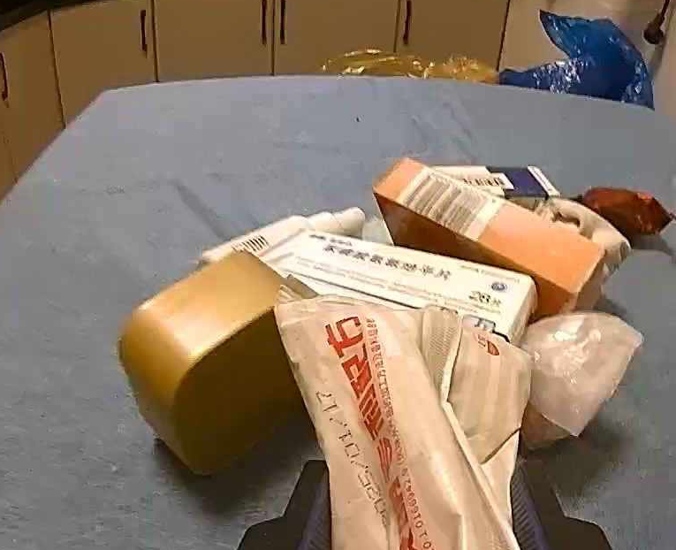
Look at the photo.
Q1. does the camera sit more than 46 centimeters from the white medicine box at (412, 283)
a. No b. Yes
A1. a

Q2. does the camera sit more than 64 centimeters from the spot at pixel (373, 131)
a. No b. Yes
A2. a

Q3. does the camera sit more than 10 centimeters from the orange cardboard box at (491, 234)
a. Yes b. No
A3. a

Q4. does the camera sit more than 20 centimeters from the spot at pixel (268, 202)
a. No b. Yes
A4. b

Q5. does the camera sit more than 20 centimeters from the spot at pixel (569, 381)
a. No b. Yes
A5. a

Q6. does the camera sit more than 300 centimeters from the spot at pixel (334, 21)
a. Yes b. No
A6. b

